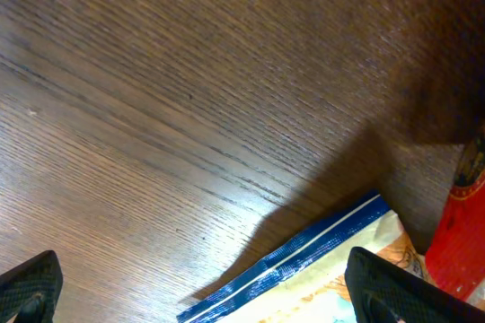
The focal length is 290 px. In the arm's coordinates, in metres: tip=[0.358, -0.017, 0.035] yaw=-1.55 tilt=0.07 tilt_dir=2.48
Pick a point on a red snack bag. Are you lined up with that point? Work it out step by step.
Red snack bag: at (459, 255)
Going straight down, the gripper lands at: (207, 189)
Offset right in the image ≈ 0.079 m
Offset up in the image ≈ 0.008 m (measured parallel to the ground, though from here the point appears below the landing spot)
Image right, in the arm's axes = (cos(yaw), sin(yaw)) = (cos(-1.55), sin(-1.55)) = (0.021, -1.000)
Image up, in the arm's axes = (-sin(yaw), cos(yaw)) = (1.000, 0.021)
Move = offset right × image right + offset up × image up = 0.079 × (0.021, -1.000) + 0.008 × (1.000, 0.021) = (0.010, -0.079) m
Target = tip + move = (0.358, -0.017) + (0.010, -0.079) = (0.368, -0.096) m
Distance to move = √(0.010² + (-0.079)²) = 0.080 m
Lined up (within 0.02 m)? 0.080 ≥ 0.02, so no
